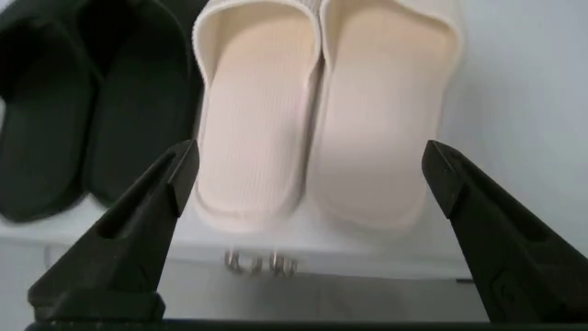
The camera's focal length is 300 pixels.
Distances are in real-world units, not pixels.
how far is it pixel (38, 91) to pixel (556, 223)
Answer: about 50.4 centimetres
depth of pixel (166, 30)
Answer: about 31.6 centimetres
Identify whichever of pixel (159, 144) and pixel (556, 223) lies farther from the camera.
Answer: pixel (159, 144)
